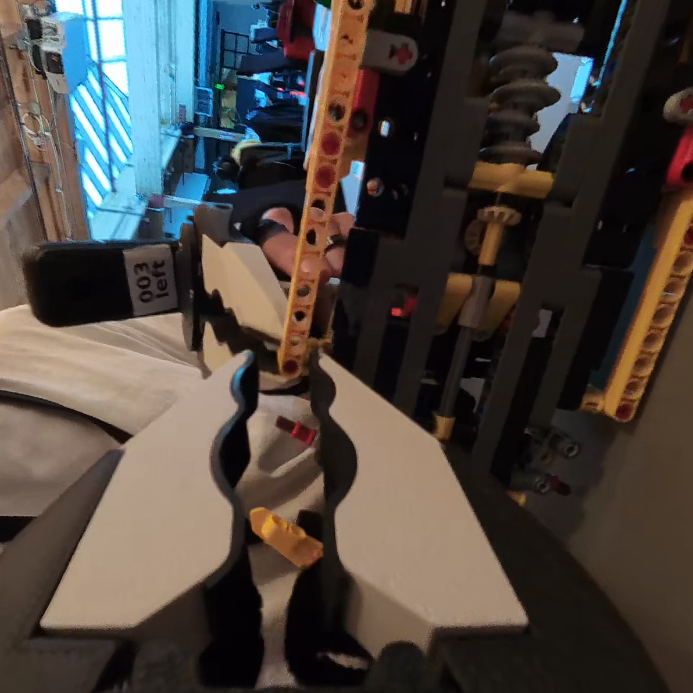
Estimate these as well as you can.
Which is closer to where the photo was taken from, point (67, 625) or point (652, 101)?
point (67, 625)
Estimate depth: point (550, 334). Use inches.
approx. 6.6 inches
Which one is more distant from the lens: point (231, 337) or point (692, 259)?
point (231, 337)
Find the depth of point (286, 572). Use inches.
approx. 11.7 inches
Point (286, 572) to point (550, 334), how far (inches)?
approx. 9.0 inches
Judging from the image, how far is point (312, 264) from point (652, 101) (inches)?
approx. 4.0 inches
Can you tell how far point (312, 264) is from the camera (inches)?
approx. 5.6 inches
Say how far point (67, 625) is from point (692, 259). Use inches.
approx. 7.3 inches
